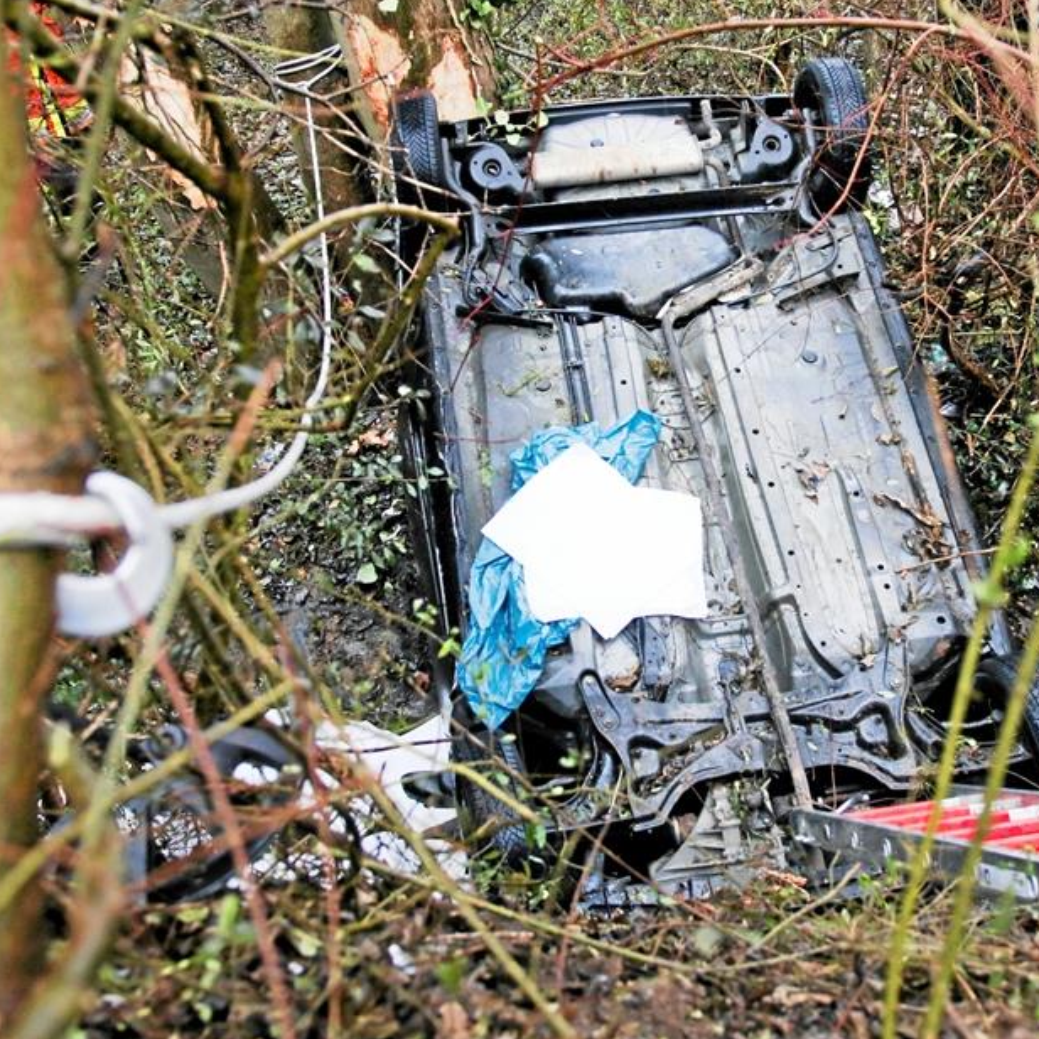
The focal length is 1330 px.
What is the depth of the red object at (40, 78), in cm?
354.1
